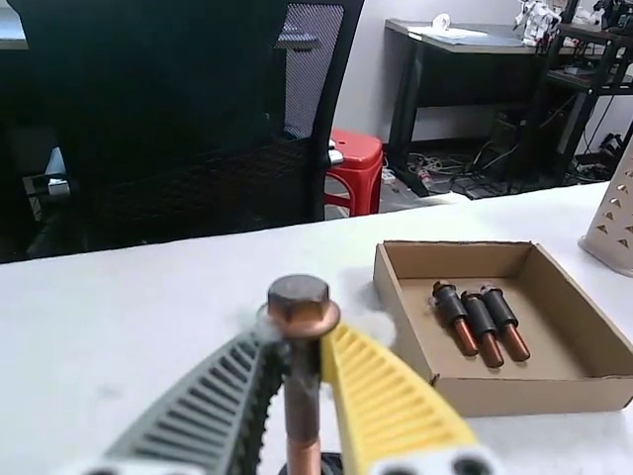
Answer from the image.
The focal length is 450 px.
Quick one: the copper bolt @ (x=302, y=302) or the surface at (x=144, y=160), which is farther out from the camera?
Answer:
The more distant is the surface at (x=144, y=160).
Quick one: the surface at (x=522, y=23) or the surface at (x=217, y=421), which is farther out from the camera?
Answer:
The more distant is the surface at (x=522, y=23).
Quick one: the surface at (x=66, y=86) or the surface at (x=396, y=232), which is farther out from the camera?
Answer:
The more distant is the surface at (x=66, y=86).
